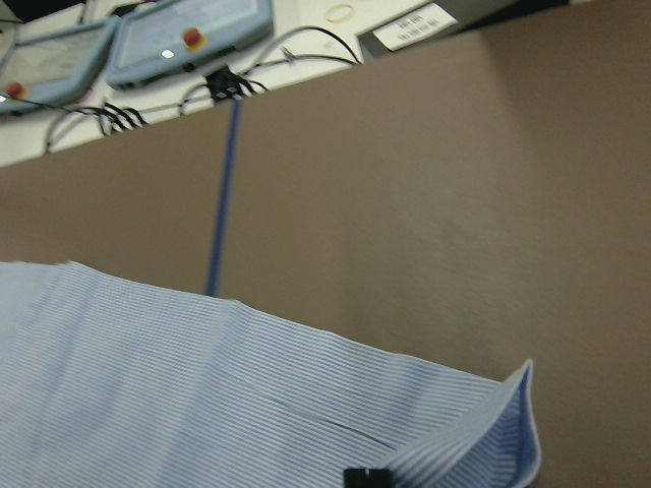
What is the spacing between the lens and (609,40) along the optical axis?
381mm

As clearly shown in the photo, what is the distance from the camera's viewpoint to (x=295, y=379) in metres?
0.295

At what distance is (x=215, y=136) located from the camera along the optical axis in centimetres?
46.7

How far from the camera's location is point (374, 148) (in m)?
0.391

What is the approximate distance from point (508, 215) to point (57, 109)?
80.9cm

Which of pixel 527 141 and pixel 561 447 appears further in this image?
pixel 527 141

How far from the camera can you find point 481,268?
30.0 centimetres

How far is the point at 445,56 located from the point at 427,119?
8.3 centimetres

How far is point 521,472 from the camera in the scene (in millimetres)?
223

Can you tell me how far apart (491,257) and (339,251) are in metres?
0.105

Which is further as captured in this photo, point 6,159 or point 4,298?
point 6,159

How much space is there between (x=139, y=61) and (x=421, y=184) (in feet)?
2.033

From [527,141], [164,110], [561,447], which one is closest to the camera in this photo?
[561,447]

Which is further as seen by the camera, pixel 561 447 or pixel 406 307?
pixel 406 307

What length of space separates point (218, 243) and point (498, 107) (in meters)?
0.251

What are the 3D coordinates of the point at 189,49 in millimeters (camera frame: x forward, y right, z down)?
(740, -216, -304)

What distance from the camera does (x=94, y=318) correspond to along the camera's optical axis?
376 millimetres

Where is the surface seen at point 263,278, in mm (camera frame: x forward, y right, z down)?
(348, -47, 26)

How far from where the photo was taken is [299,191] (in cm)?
38.9

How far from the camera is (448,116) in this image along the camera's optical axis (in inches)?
15.22

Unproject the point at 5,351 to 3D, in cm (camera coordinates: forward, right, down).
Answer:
(38.3, -26.3, 8.9)

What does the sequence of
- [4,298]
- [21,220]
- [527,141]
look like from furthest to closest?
[21,220] > [4,298] > [527,141]

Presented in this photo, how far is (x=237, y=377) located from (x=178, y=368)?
0.048 meters
